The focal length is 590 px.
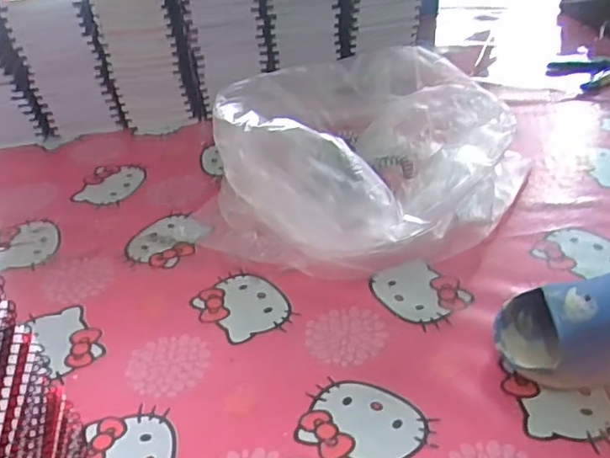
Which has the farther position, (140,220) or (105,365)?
(140,220)

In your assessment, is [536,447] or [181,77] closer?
[536,447]

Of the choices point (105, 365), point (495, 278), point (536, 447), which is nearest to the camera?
point (536, 447)

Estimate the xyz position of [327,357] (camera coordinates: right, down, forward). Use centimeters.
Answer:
(1.8, 10.4, 47.9)

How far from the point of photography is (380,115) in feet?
2.227

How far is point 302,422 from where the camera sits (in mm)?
433

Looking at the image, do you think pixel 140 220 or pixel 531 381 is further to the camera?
pixel 140 220

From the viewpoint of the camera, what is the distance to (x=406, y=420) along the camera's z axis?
0.427 m

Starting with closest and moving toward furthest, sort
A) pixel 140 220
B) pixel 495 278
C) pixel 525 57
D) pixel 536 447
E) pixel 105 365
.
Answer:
pixel 536 447, pixel 105 365, pixel 495 278, pixel 140 220, pixel 525 57

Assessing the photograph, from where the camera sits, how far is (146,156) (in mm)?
753

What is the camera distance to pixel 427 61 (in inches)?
26.23

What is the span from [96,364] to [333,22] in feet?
1.661

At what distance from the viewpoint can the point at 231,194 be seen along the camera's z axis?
605 millimetres

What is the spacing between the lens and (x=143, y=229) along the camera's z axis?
0.631 meters

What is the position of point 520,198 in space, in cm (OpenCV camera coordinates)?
(23.1, -3.3, 63.4)

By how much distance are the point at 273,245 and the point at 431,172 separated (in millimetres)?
168

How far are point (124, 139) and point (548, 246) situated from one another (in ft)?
1.788

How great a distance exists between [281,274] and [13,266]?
273 millimetres

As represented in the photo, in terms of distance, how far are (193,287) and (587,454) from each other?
0.347 meters

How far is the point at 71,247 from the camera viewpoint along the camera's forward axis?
612 millimetres

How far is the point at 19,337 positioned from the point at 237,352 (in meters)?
0.214

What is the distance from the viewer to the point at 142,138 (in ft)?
2.610

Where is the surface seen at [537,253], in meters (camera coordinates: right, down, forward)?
(0.221, 0.024, 0.561)
